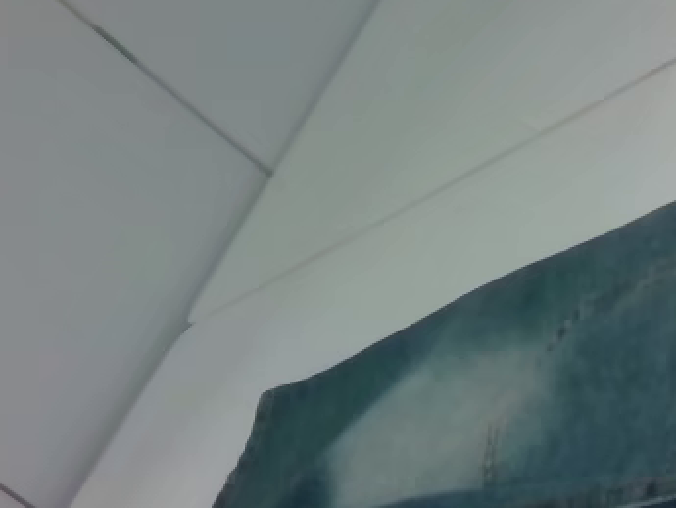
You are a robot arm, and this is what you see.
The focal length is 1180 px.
how far away is the surface at (416, 220) from the surface at (339, 456)
(in cm) Answer in a sentence. As the crow flies, the surface at (339, 456) to the surface at (416, 220) is 20.3 centimetres.
Along the viewing direction, how far away is the surface at (259, 324)? (in cm) Answer in a sentence. Measured from the camera, the surface at (259, 324) is 85.0 centimetres away.
need distance the surface at (259, 324) to the surface at (357, 479)
(in cm) Answer in a sentence. The distance from the surface at (259, 324) to the surface at (357, 479) is 31.8 centimetres.
